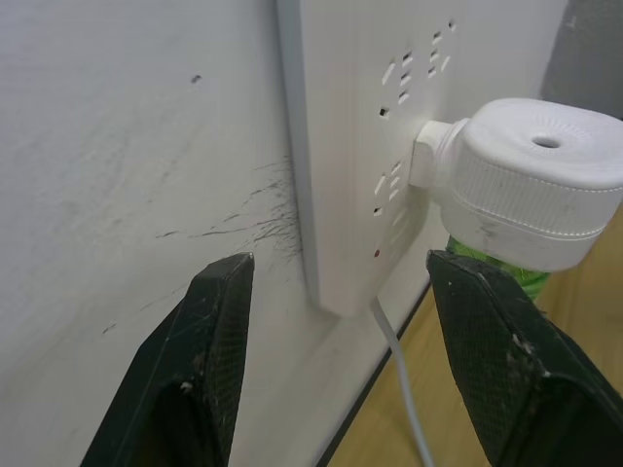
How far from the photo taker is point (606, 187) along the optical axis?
0.356ft

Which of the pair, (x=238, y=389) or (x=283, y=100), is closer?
(x=238, y=389)

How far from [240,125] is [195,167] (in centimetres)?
1.8

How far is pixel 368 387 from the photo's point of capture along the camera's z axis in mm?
316

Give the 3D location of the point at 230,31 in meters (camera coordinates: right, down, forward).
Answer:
(-0.021, -0.051, 0.097)

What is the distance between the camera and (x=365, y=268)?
0.167 metres

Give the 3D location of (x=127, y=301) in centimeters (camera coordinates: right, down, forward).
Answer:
(-5.0, 1.9, 10.4)

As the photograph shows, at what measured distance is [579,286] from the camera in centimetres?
41.0

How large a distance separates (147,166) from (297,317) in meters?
0.105

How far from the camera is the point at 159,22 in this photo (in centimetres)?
8.3

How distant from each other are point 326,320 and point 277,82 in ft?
0.428

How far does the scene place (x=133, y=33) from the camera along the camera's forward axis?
0.264ft

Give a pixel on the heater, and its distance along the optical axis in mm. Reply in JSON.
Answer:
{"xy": [531, 185], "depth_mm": 117}

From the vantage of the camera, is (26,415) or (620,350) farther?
(620,350)

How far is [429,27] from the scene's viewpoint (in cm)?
12.9

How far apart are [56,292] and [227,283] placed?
0.044m

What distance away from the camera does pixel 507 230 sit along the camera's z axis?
0.131m

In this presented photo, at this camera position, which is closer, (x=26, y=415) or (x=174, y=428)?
(x=174, y=428)
